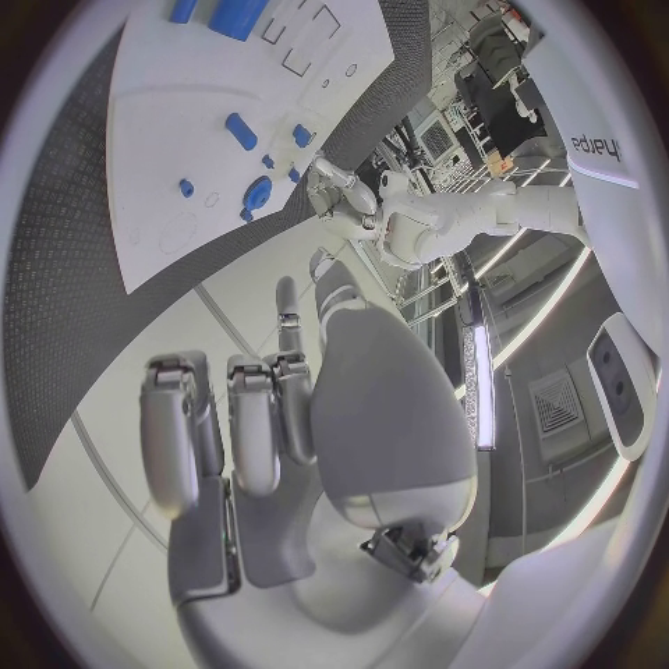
- the point at (220, 326) depth (from camera): 123.2 cm
- camera depth of the point at (200, 226): 24.0 cm
- estimated 3D distance, the point at (213, 335) to the point at (220, 326): 7.1 cm
- farther of the point at (258, 240) and the point at (298, 152): The point at (258, 240)
- farther object (the point at (252, 240) | the point at (198, 314)): The point at (198, 314)
- estimated depth of the point at (213, 335): 120.7 cm
